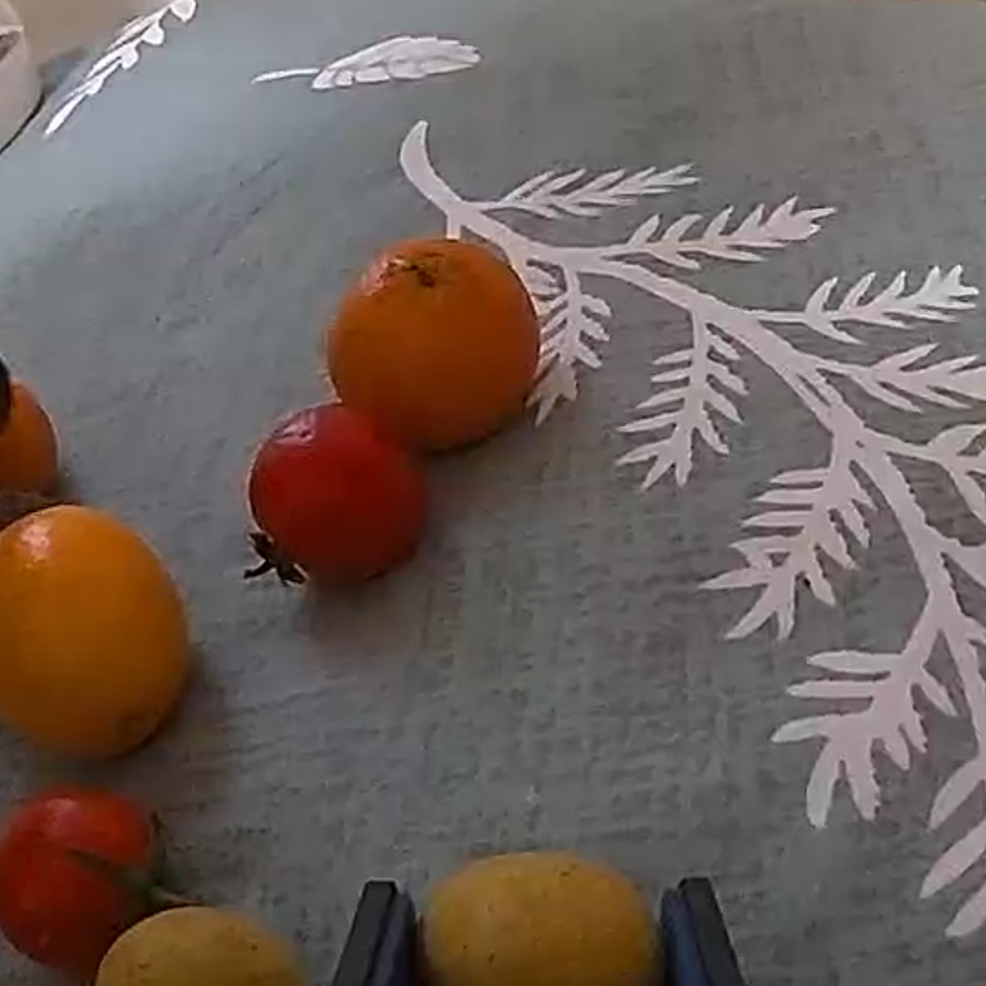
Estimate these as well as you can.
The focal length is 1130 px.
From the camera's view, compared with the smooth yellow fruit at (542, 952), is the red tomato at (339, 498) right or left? left
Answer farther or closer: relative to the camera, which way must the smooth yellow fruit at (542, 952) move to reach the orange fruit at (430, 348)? farther
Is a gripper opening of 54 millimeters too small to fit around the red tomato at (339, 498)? no
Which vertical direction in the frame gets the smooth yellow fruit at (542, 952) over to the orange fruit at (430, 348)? up
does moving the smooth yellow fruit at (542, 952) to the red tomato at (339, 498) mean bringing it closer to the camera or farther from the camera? farther
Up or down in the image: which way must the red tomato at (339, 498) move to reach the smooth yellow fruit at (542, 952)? down
